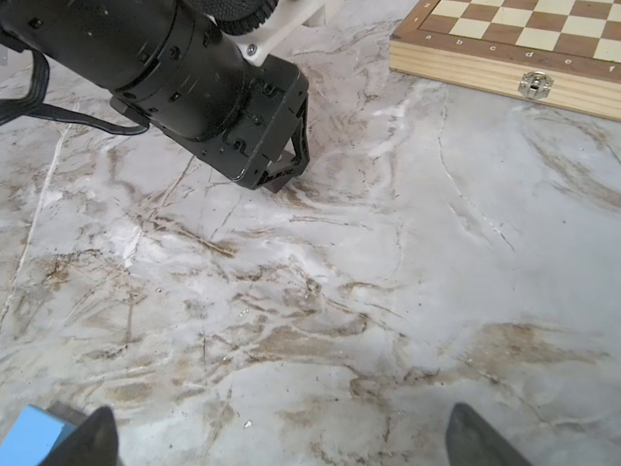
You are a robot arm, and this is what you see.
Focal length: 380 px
the blue block depth along approach from the fingertips (m): 0.066
TCP lateral offset to the blue block (m; positive means right): -0.130
up-down alignment to the blue block, tool frame (m; count up as positive): -0.098
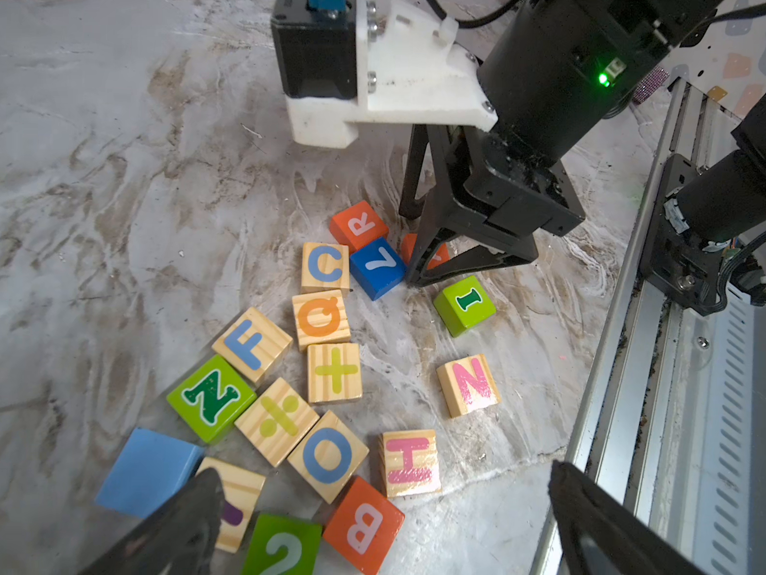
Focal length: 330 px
the blue block at pixel 157,462 depth along approach from the fingertips (m): 0.037
TCP lateral offset to the blue block at pixel 157,462 (m; count right as positive): -0.103
